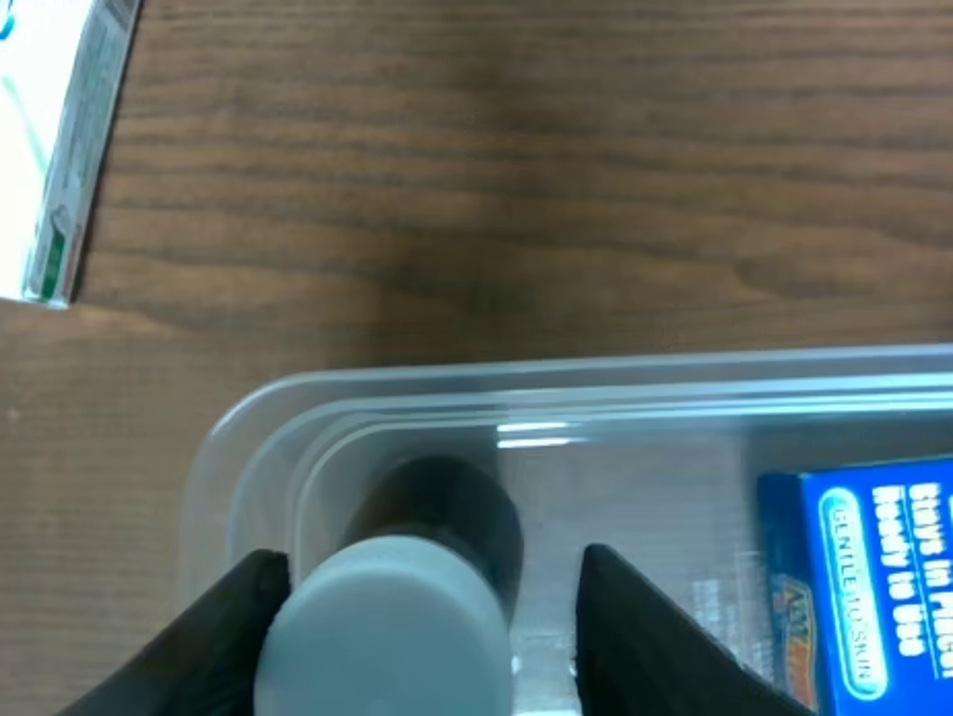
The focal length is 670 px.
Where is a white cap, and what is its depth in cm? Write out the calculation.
Pixel: (384, 644)
Edges: (273, 626), (506, 626)
Span in the image = 506 - 273 = 233 px
Real span: about 2.7 cm
Distance = focal length * real span / span in the image = 670 * 2.7 / 233 = 7.8 cm
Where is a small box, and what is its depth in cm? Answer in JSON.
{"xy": [916, 547], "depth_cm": 15.0}
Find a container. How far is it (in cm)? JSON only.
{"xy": [632, 444], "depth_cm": 18.9}
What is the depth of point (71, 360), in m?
0.202
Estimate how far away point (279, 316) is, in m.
0.201
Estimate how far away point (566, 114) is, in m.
0.205
